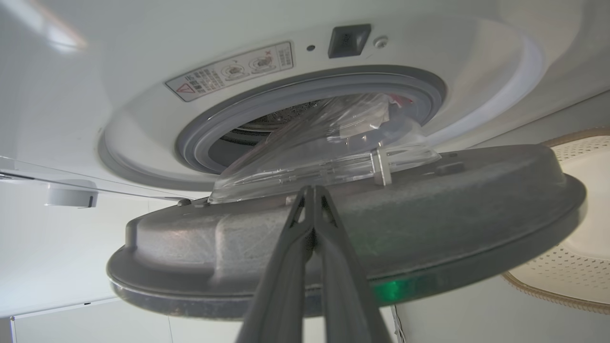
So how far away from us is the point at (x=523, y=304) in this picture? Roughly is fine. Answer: 46 cm
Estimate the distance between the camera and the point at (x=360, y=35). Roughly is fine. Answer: 13 cm
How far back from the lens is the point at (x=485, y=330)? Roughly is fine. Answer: 54 cm
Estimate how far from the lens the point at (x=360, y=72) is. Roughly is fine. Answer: 17 cm
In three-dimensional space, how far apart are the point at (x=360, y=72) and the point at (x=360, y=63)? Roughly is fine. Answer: 1 cm
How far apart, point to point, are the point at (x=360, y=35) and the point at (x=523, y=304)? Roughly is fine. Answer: 62 cm
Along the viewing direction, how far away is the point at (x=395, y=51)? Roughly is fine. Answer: 15 cm
